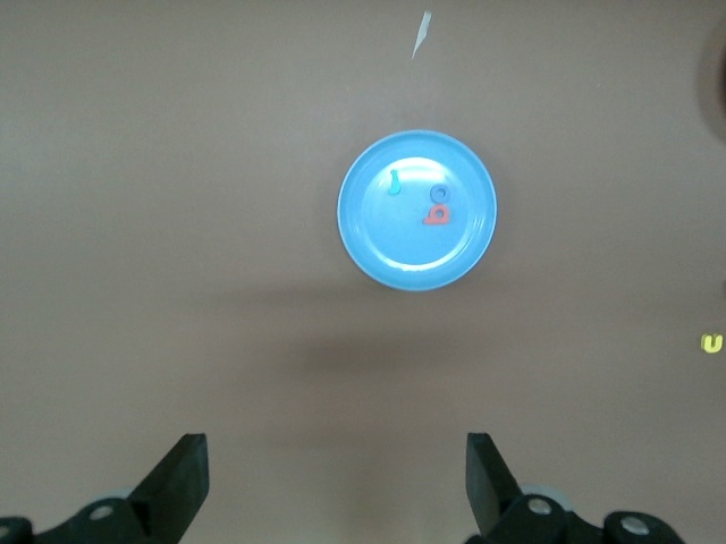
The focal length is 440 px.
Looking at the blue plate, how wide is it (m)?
around 0.199 meters
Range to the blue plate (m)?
around 0.570 meters
